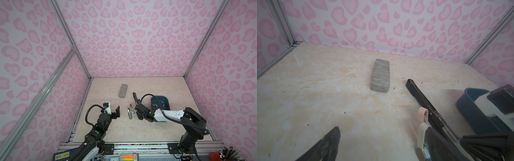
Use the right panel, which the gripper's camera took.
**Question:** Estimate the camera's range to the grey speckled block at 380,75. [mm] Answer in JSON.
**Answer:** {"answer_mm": 337}

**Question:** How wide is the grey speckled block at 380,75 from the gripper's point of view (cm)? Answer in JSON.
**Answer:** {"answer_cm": 6.5}

